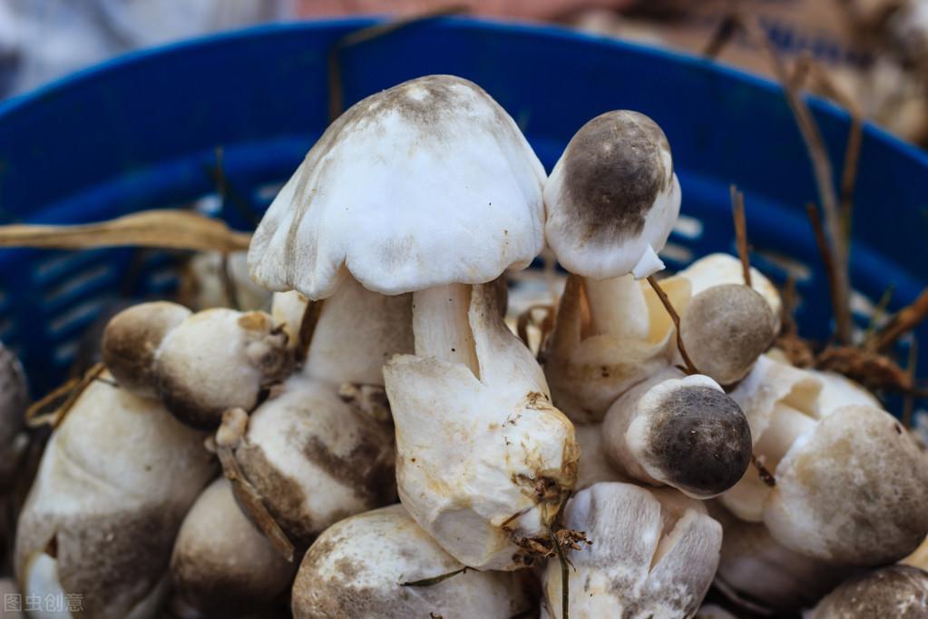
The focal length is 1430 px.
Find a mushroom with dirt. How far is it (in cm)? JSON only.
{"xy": [438, 257], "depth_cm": 27.0}
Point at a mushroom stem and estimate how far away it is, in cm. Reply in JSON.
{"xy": [444, 325], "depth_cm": 29.5}
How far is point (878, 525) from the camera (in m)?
0.297
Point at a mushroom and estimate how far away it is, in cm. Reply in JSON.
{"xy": [603, 255], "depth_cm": 28.1}
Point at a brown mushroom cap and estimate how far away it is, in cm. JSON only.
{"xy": [727, 330], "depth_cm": 30.7}
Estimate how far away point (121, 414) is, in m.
0.340
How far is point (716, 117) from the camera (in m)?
0.445
